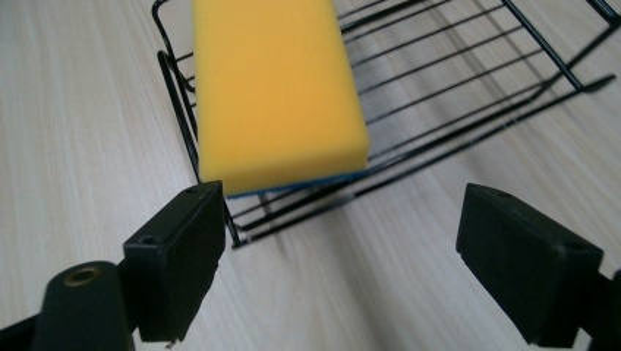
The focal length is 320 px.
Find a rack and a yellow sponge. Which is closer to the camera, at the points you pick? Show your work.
Rack: at (428, 123), depth ≈ 19.9 cm
Yellow sponge: at (283, 136), depth ≈ 13.0 cm
Depths: 13.0 < 19.9
Answer: yellow sponge
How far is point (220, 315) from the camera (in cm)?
17.1
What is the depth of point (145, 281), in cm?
5.7
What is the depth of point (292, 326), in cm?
16.6
